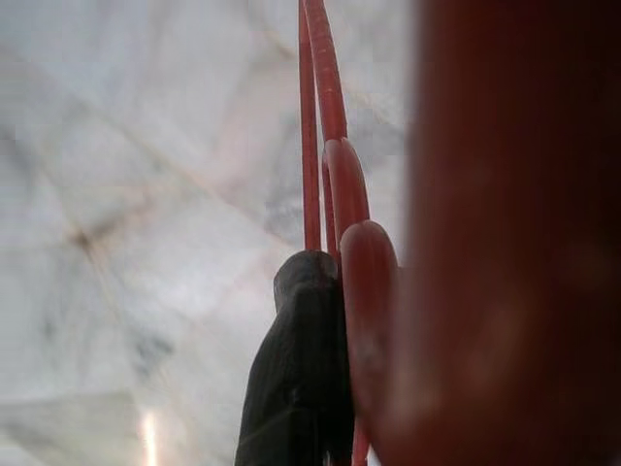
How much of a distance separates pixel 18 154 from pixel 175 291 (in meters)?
0.421

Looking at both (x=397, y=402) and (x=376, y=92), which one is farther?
(x=376, y=92)

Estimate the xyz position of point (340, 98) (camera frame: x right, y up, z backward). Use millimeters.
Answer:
(9, 44, -129)

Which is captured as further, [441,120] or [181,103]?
[181,103]

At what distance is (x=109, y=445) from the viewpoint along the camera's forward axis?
84.9 centimetres

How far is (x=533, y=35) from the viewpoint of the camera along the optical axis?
14.8cm

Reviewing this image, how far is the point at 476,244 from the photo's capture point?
109 millimetres

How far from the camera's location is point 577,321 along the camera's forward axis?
95mm

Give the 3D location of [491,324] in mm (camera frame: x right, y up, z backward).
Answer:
(40, -21, -89)

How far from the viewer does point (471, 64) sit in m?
0.169

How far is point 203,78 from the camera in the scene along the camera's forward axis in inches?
24.26

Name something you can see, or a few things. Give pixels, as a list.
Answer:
- red hanger (326,126)

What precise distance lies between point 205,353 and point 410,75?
594 mm

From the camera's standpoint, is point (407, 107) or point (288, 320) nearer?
point (288, 320)

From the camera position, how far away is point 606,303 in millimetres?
103

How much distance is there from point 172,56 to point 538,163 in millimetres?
633

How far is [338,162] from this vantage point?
0.366 ft

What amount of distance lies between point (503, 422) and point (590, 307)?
42 millimetres
